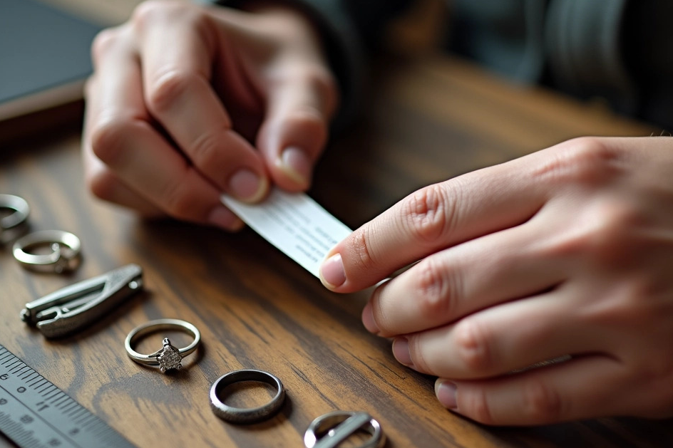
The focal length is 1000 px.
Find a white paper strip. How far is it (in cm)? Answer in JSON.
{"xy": [293, 225], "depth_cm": 31.6}
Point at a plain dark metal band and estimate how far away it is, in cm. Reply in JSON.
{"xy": [242, 411], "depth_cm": 25.9}
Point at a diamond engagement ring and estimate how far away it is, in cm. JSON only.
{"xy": [167, 350], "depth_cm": 27.5}
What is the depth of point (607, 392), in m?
0.250
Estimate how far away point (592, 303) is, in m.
0.248
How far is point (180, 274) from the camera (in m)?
0.322
